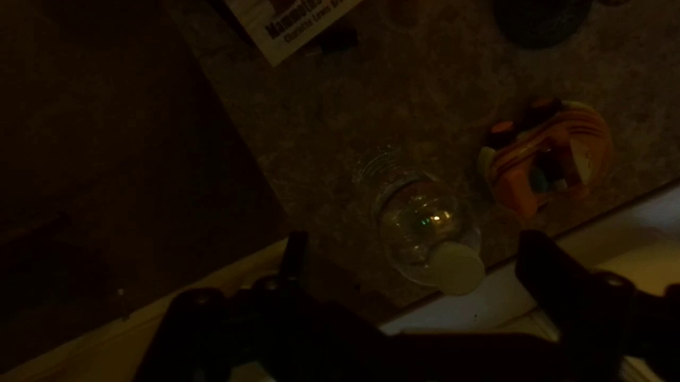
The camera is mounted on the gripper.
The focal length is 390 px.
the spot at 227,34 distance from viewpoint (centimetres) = 32
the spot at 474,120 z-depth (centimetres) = 38
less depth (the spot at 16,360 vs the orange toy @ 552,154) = orange toy @ 552,154
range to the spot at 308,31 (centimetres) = 28
